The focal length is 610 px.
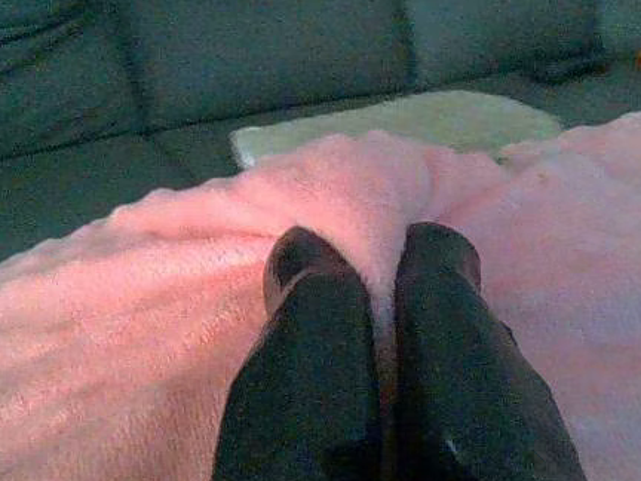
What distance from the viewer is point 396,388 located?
70 mm

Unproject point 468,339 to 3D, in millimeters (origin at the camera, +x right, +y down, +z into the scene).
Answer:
(16, 11, 67)

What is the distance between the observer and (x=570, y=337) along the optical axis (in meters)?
0.099

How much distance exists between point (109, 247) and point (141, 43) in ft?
2.732

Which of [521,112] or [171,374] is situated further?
[521,112]

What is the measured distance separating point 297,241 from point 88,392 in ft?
0.146

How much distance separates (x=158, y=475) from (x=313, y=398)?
0.032m

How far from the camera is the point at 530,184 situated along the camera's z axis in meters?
0.130

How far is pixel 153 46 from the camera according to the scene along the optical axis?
88.5cm

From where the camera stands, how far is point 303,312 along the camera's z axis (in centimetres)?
7.0

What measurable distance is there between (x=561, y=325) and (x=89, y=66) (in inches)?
34.27

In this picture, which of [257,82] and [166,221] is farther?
[257,82]

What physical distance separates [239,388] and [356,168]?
0.054m

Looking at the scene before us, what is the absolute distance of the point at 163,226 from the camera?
5.23 inches

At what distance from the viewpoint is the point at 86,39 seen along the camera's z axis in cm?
84.0

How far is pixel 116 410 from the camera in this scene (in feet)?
0.302

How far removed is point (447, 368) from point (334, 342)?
12 mm

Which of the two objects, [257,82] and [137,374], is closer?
[137,374]

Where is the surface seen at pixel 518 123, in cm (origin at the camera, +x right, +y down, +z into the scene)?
(27.7, -16.3, 82.8)

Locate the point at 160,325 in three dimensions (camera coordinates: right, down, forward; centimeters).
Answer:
(-2.9, 1.6, 11.0)

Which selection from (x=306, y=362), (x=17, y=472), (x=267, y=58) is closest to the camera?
(x=306, y=362)

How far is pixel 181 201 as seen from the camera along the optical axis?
0.131 meters

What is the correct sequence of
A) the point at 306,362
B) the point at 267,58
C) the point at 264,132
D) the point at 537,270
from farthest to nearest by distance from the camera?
the point at 267,58
the point at 264,132
the point at 537,270
the point at 306,362
